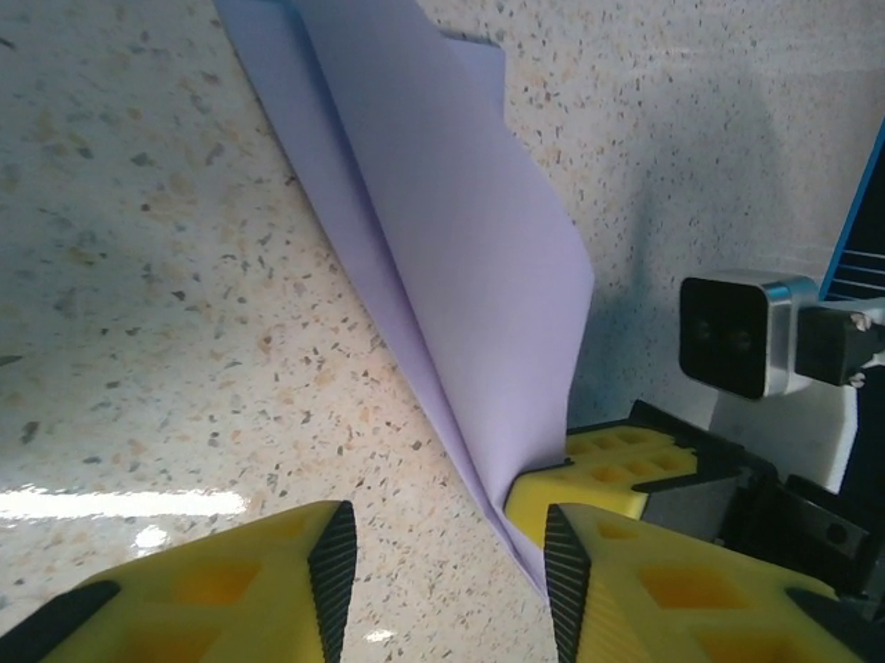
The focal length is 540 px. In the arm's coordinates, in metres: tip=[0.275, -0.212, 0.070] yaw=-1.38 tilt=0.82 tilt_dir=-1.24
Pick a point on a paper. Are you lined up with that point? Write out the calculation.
Paper: pixel (459, 247)
Where the gripper would land if lowered vertically: (272, 408)
Error right in the picture ≈ 0.047 m
Error up in the picture ≈ 0.036 m
Picture right, in the arm's axes = (cos(yaw), sin(yaw)) = (cos(-1.38), sin(-1.38)) = (0.190, -0.982)
Picture up, in the arm's axes = (-sin(yaw), cos(yaw)) = (0.982, 0.190)
Move = error right × picture right + error up × picture up = 0.047 × (0.190, -0.982) + 0.036 × (0.982, 0.190) = (0.044, -0.039) m
New position = tip + move = (0.275, -0.212) + (0.044, -0.039) = (0.319, -0.251) m
Length of the move = √(0.044² + (-0.039)²) = 0.059 m
Lined up (within 0.02 m)? 0.059 ≥ 0.02, so no
